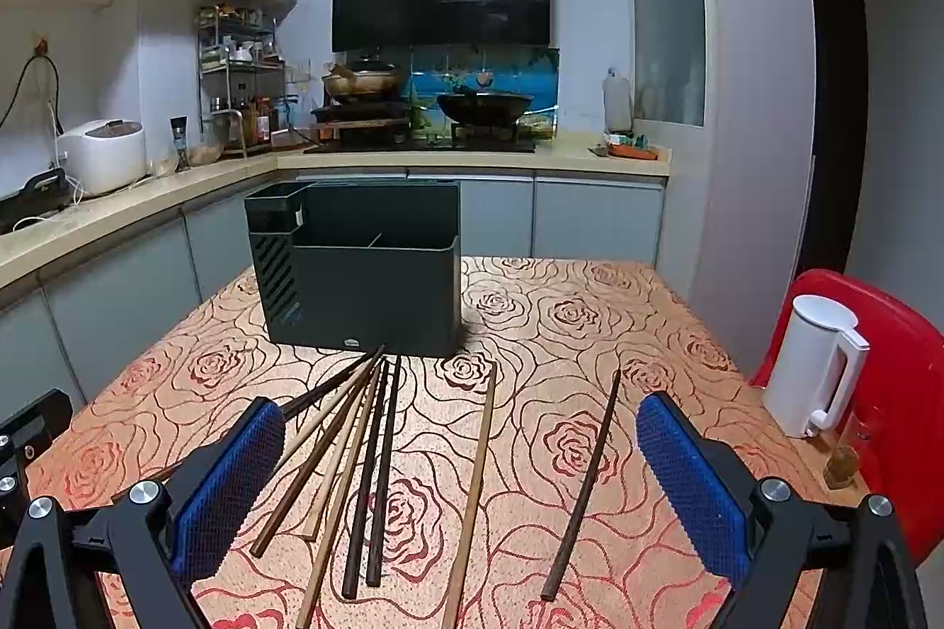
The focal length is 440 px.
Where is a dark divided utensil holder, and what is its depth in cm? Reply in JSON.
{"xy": [357, 266], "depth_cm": 39.9}
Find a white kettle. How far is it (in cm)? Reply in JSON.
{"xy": [821, 356], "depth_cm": 51.4}
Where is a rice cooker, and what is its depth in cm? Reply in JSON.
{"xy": [101, 154], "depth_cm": 83.7}
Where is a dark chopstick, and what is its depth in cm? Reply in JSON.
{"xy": [549, 589], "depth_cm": 19.3}
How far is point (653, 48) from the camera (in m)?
1.22
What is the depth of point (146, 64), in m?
1.01
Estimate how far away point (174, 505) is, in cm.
6.0
